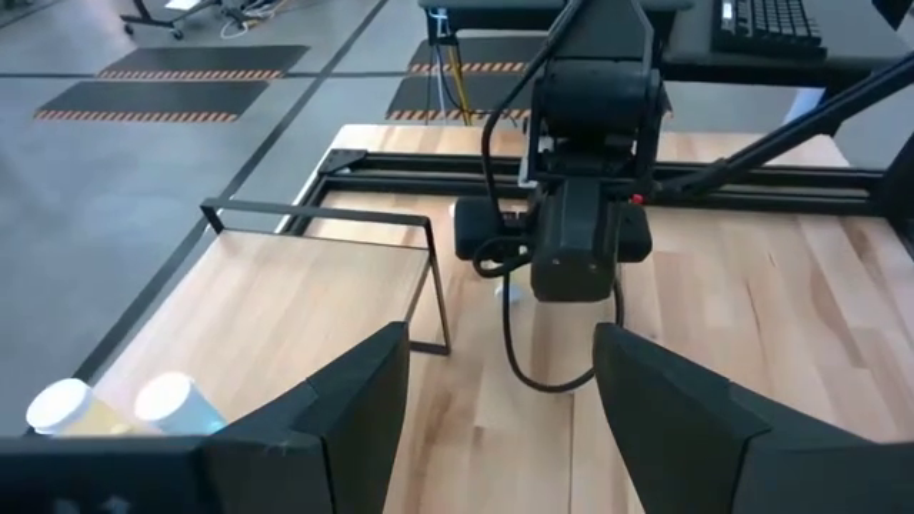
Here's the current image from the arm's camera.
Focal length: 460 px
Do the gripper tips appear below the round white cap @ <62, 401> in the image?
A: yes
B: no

B

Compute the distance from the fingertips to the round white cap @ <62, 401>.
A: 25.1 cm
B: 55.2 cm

A

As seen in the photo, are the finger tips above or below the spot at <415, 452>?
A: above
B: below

A

